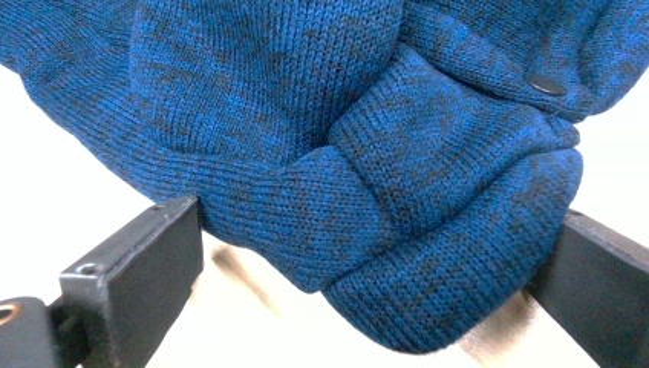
**Question:** Measure the spot at (152, 78) to the sweater at (306, 92), straight line.
(a) 0.086m
(b) 0.042m
**Answer:** (b)

**Question:** Depth reading at the sweater at (306, 92)?
(a) 0.118m
(b) 0.075m
**Answer:** (b)

**Question:** Depth estimate for the spot at (247, 206), please.
(a) 0.139m
(b) 0.258m
(c) 0.075m
**Answer:** (c)

**Question:** Estimate the real-world distance between the spot at (247, 206) and the spot at (505, 327).
(a) 0.033m
(b) 0.075m
(c) 0.050m
**Answer:** (b)

**Question:** The spot at (505, 327) — depth?
(a) 0.088m
(b) 0.052m
**Answer:** (a)

